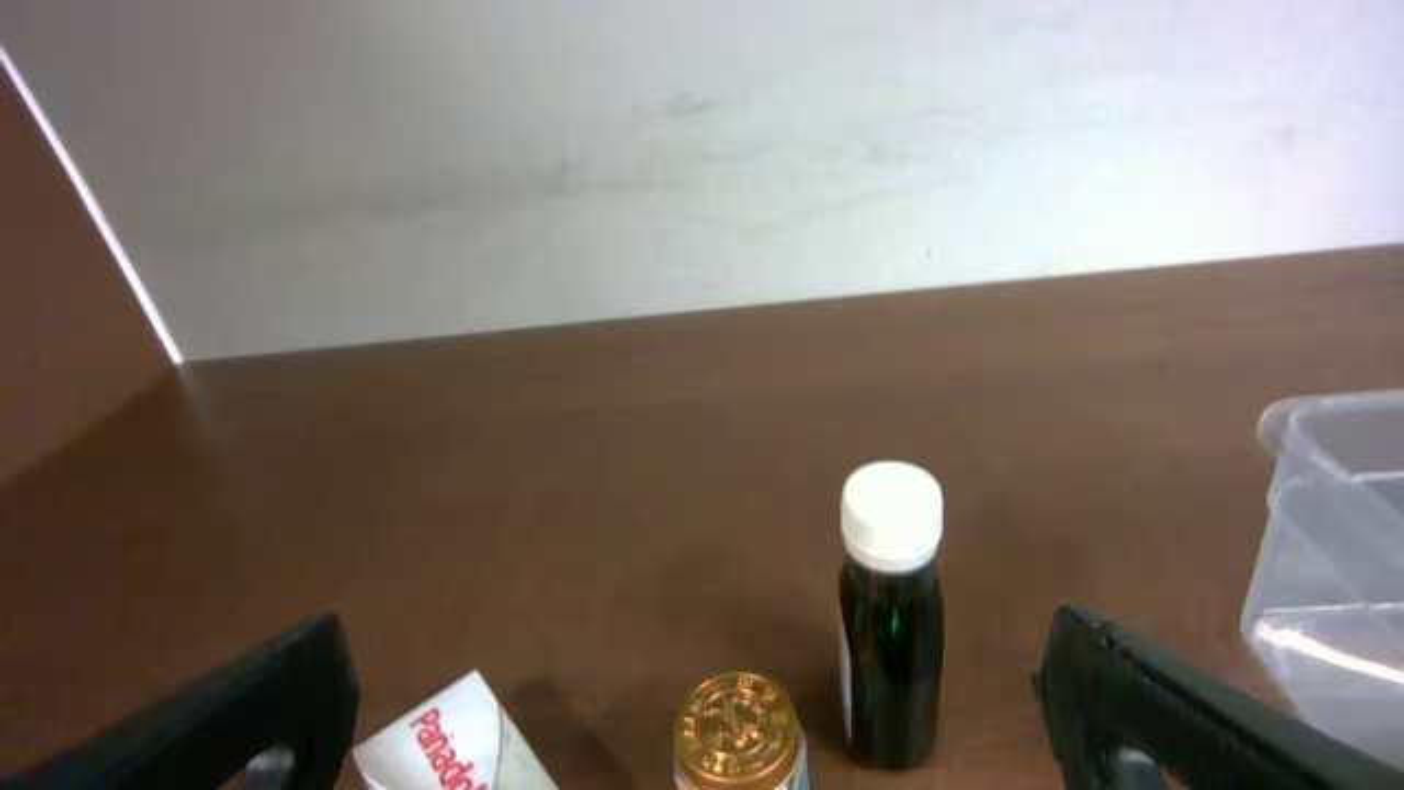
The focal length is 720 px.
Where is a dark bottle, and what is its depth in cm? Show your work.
Pixel: (889, 591)
Opposite edges: (841, 615), (942, 615)
Size in pixels = 942 - 841 = 101 px
Real size ~ 3.1 cm
Distance = focal length * real size / size in pixels = 720 * 3.1 / 101 = 22.1 cm
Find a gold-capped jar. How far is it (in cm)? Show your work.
Pixel: (738, 736)
Opposite edges: (674, 730), (799, 730)
Size in pixels = 799 - 674 = 125 px
Real size ~ 3.9 cm
Distance = focal length * real size / size in pixels = 720 * 3.9 / 125 = 22.5 cm
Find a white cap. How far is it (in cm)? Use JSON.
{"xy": [889, 523], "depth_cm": 20.7}
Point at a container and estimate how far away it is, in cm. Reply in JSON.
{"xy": [1323, 611], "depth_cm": 27.1}
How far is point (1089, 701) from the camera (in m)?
0.08
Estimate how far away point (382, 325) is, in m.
0.65
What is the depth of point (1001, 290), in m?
0.59
